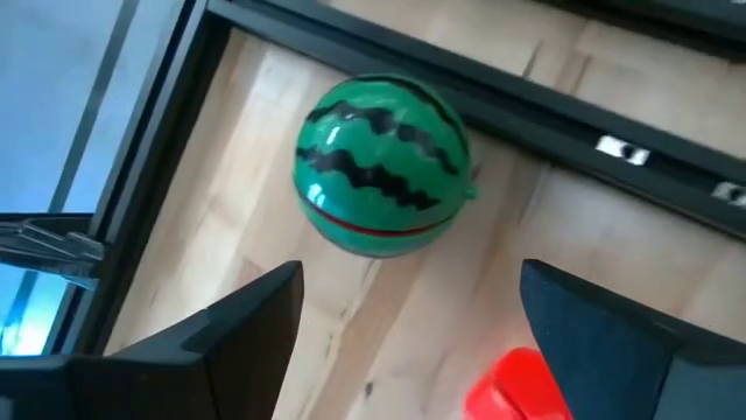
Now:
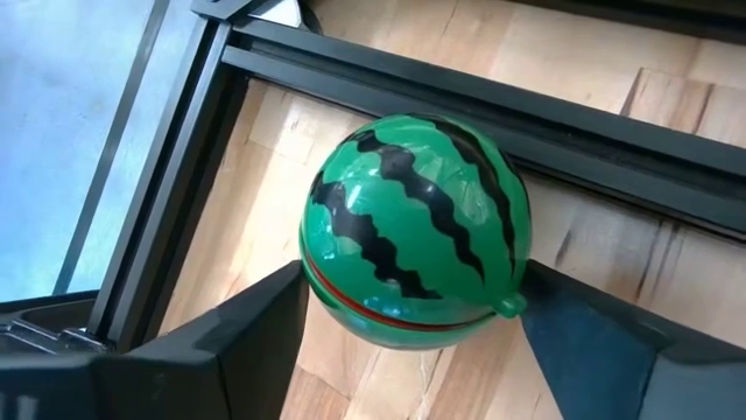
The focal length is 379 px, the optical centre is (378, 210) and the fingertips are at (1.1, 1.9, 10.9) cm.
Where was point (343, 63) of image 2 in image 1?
[309, 19]
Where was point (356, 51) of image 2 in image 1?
[320, 9]
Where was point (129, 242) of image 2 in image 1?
[122, 169]
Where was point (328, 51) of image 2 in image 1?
[296, 7]
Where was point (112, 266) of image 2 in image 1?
[106, 190]
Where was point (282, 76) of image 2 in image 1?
[260, 27]
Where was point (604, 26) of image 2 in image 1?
[517, 3]
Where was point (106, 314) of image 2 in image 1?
[103, 223]
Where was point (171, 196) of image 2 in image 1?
[159, 130]
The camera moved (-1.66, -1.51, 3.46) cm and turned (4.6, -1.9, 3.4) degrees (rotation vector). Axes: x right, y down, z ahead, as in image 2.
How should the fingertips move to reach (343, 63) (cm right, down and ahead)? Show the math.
In image 1: (309, 19)
Lens distortion: small
Corrected for the turn = (309, 19) rotated by (-4.6, 1.9, -3.4) degrees = (314, 61)
Disparity in x = 314 - 343 = -29 px
Pixels from centre = 314 - 378 = -64 px
Depth = (focal length * move right - pixels from centre * move ahead) / disparity = (379 * (-1.66) - (-64) * 3.46) / (-29) = (-629.14 - (-221.44)) / (-29) = -407.7 / (-29) = 14.1 cm
Right of the camera = (x - centre x) * depth / focal length = (343 - 378) * 14.1 / 379 = -1.3 cm
Down from the camera = (y - centre y) * depth / focal length = (63 - 210) * 14.1 / 379 = -5.5 cm
From the fingertips = (right, down, depth) - fingertips = (-1.3, -5.5, 14.1) - (1.1, 1.9, 10.9) = (-2.4, -7.4, 3.2) cm
Between the fingers? no
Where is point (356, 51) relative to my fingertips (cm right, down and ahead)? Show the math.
In image 1: (320, 9)
Lens distortion: small
Corrected for the turn = (320, 9) rotated by (-4.6, 1.9, -3.4) degrees = (324, 51)
Disparity in x = 324 - 356 = -32 px
Pixels from centre = 324 - 378 = -54 px
Depth = (focal length * move right - pixels from centre * move ahead) / disparity = (379 * (-1.66) - (-54) * 3.46) / (-32) = (-629.14 - (-186.84)) / (-32) = -442.3 / (-32) = 13.8 cm
Right of the camera = (x - centre x) * depth / focal length = (356 - 378) * 13.8 / 379 = -0.8 cm
Down from the camera = (y - centre y) * depth / focal length = (51 - 210) * 13.8 / 379 = -5.8 cm
From the fingertips = (right, down, depth) - fingertips = (-0.8, -5.8, 13.8) - (1.1, 1.9, 10.9) = (-1.9, -7.7, 2.9) cm
Between the fingers? no
